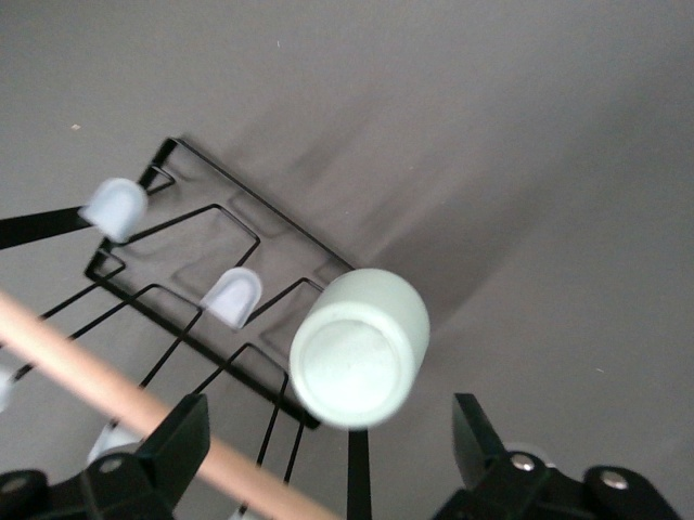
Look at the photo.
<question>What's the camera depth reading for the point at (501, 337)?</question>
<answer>34.6 cm</answer>
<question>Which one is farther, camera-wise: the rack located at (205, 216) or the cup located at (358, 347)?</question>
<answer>the rack</answer>
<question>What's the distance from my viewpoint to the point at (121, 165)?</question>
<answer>31.3 cm</answer>
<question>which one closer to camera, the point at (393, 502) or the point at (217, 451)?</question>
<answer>the point at (217, 451)</answer>
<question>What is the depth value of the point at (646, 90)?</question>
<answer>30.8 cm</answer>
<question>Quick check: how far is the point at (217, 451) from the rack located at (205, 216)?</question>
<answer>19.8 cm</answer>
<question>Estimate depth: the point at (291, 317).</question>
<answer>33.8 cm</answer>
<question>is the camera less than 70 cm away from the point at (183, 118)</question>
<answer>yes</answer>
